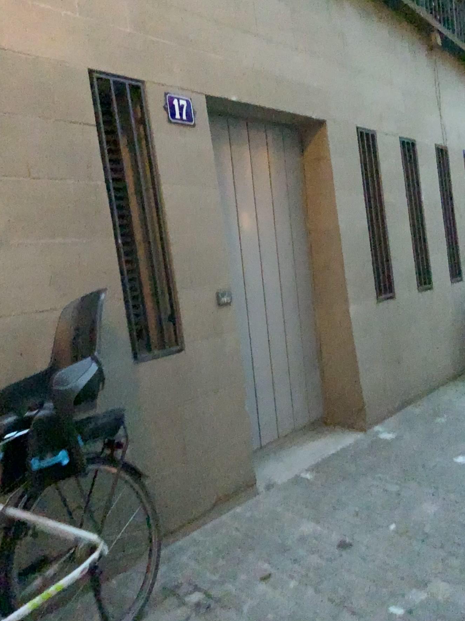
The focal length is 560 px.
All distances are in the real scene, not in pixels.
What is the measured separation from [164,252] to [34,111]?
920 mm

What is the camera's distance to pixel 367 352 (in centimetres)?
445

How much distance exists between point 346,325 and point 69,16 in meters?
2.77

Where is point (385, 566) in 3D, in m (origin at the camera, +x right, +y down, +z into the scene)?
(0.67, 1.12, 2.46)

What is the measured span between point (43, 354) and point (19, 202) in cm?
65

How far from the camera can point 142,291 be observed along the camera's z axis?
2.96 m

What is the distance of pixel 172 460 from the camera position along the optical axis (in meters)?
2.88

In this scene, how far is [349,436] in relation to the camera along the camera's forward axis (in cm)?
424

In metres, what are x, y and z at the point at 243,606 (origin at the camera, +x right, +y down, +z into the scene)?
(0.04, 1.18, 2.26)

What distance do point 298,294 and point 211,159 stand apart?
142 cm

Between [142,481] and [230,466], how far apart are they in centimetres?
65

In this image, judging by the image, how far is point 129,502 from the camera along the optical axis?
230 cm

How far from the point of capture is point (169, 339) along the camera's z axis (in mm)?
2991

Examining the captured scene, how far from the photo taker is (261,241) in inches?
157

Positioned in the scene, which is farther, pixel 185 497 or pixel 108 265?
pixel 185 497

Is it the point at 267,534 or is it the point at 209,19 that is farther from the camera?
the point at 209,19

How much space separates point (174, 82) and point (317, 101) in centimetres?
148

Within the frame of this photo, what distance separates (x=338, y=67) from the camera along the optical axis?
446cm

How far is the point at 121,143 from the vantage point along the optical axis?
2.89m

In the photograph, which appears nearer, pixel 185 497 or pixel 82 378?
pixel 82 378

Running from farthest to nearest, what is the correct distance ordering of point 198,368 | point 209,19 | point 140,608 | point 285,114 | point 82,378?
point 285,114
point 209,19
point 198,368
point 140,608
point 82,378

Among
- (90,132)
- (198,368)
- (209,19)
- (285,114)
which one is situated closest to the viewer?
(90,132)

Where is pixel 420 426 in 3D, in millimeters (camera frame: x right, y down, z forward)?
(1447, 892, 4333)
